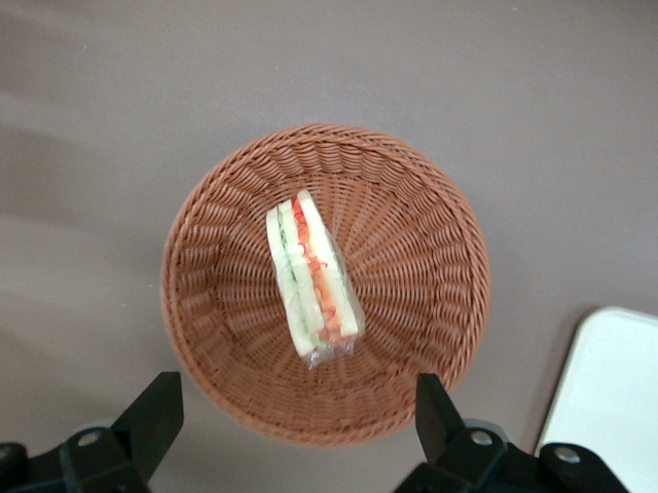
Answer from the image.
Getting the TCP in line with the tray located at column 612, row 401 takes 31 centimetres to the right and 15 centimetres down.
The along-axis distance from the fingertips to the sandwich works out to 15 centimetres.
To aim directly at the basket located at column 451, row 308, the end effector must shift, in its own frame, down.
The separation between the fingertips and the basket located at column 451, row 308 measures 25 centimetres.
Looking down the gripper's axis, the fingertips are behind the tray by 24 centimetres.
